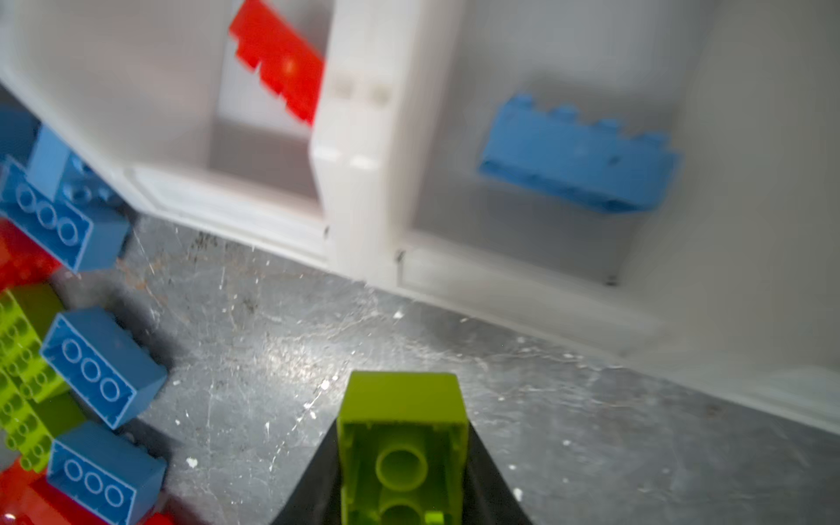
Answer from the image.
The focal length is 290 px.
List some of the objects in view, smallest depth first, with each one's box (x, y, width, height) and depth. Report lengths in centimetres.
1. blue toy brick: [480, 95, 199, 118], 10.4 cm
2. red toy brick: [230, 0, 94, 125], 11.7 cm
3. blue toy brick: [40, 308, 127, 121], 17.3 cm
4. blue toy brick: [47, 422, 120, 103], 18.4 cm

